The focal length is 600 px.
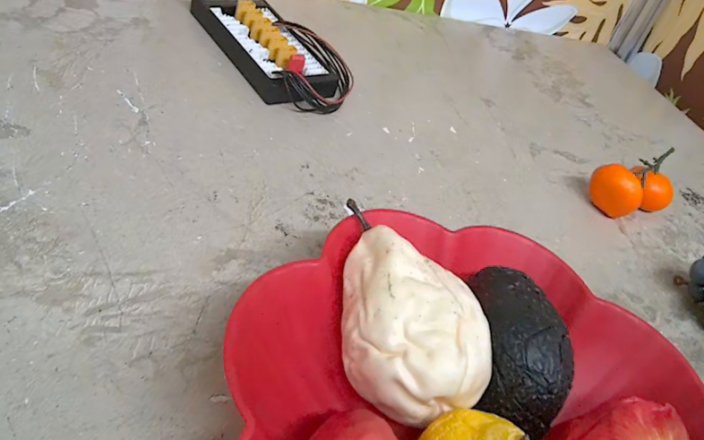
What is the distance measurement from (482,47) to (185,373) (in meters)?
0.533

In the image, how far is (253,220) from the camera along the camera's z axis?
1.227ft

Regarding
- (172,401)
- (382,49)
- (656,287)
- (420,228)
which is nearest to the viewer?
(172,401)

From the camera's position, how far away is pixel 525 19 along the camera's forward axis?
0.823 meters

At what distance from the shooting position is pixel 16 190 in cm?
33.6

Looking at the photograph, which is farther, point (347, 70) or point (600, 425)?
point (347, 70)

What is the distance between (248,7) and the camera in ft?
1.701

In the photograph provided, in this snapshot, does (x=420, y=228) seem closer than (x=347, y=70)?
Yes

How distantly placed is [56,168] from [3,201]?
0.035m

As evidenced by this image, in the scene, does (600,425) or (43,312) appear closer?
(600,425)

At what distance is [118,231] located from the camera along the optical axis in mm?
337

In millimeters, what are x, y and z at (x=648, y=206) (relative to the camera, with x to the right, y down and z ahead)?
(266, -12, 524)

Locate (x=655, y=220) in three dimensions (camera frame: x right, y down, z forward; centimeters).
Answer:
(27.5, -0.1, 53.1)

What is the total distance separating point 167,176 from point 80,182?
0.048m

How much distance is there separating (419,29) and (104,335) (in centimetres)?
49.5

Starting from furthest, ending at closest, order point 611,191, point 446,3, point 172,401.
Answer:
1. point 446,3
2. point 611,191
3. point 172,401

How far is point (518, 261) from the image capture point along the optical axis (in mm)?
351

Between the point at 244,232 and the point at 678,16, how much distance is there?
78.2 centimetres

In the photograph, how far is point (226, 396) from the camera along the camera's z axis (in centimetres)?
29.0

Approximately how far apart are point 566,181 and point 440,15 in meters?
0.336

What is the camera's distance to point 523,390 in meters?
0.286

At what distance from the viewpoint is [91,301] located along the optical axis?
30.3 centimetres

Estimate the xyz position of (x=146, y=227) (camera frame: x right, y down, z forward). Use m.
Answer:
(-0.113, 0.002, 0.346)
